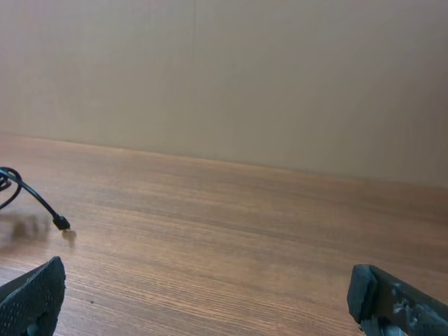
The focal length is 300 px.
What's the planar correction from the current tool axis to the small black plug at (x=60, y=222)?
left: 21.0 centimetres, down: 17.0 centimetres
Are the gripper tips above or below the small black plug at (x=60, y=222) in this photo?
below
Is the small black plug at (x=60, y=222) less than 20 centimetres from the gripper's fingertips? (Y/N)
N
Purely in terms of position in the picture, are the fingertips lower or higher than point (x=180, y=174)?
lower
